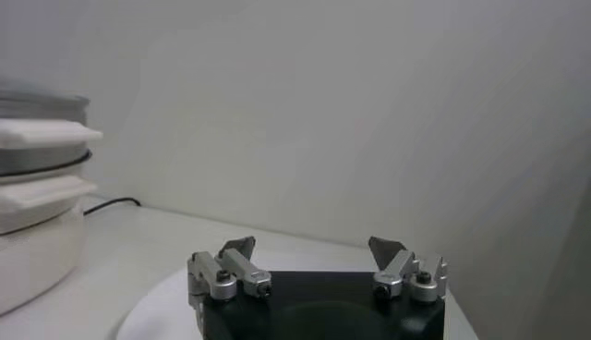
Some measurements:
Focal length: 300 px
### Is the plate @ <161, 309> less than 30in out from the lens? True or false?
True

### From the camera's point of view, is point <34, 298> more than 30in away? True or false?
False

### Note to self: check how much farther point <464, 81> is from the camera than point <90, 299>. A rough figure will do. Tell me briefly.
By about 6in.

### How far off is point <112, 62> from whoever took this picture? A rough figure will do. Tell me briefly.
Roughly 24in from the viewpoint.

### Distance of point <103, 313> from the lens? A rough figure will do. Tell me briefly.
13in or so.

